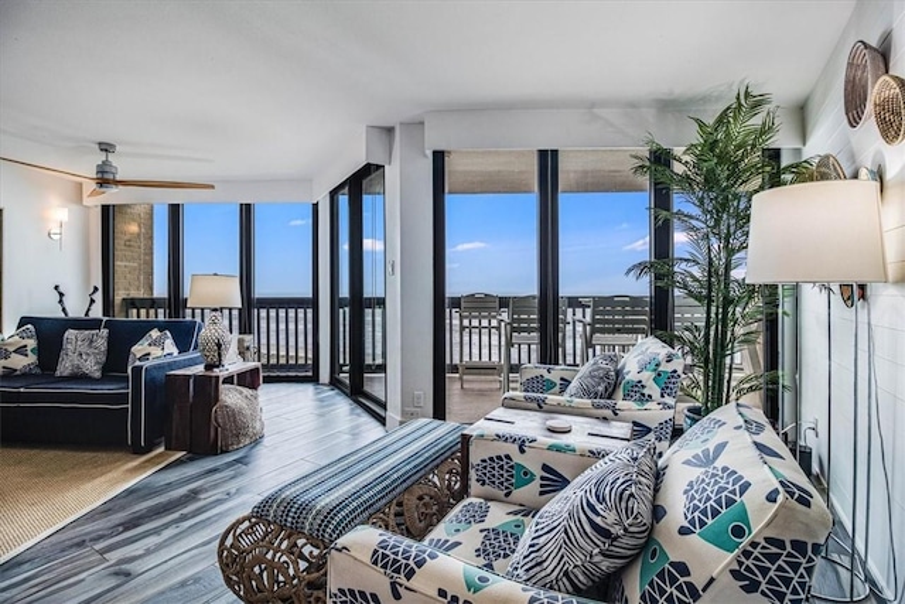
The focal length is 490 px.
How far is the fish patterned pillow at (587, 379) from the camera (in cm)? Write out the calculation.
Edges: (567, 386), (616, 385)
True size ≈ 26.7 cm
Size in pixels = sqrt((616 - 567)^2 + (386 - 385)^2) = 49 px
Distance = focal length * true size / size in pixels = 490 * 26.7 / 49 = 267.0 cm
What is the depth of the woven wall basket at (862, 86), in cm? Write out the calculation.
Edges: (880, 51), (846, 121)
True size ≈ 34.6 cm
Size in pixels = sqrt((880 - 846)^2 + (121 - 51)^2) = 78 px
Distance = focal length * true size / size in pixels = 490 * 34.6 / 78 = 217.4 cm
